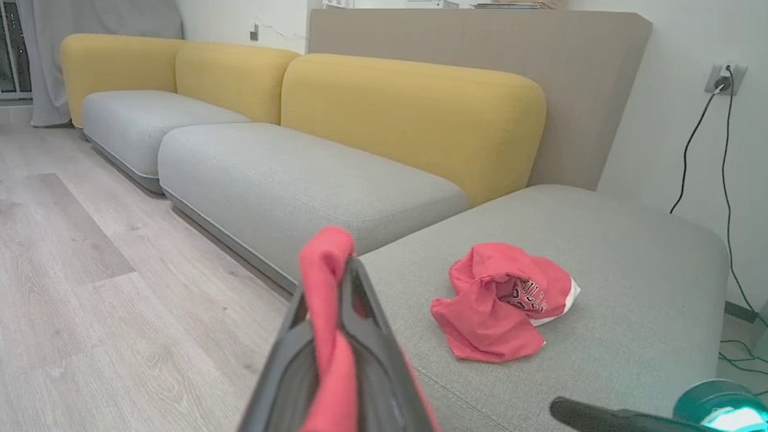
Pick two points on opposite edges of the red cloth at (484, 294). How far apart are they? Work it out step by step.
Actual size: about 14.1 cm
Edges: (449, 270), (539, 333)
Size in the image = sqrt((539 - 449)^2 + (333 - 270)^2) = 110 px
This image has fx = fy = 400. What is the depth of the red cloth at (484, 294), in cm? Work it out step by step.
Depth = focal length * actual size / size in the image = 400 * 14.1 / 110 = 51.3 cm
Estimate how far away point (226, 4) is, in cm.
265.1
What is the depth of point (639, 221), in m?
1.007
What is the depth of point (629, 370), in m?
0.489
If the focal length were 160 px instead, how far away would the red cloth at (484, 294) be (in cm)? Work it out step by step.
Depth = focal length * actual size / size in the image = 160 * 14.1 / 110 = 20.5 cm
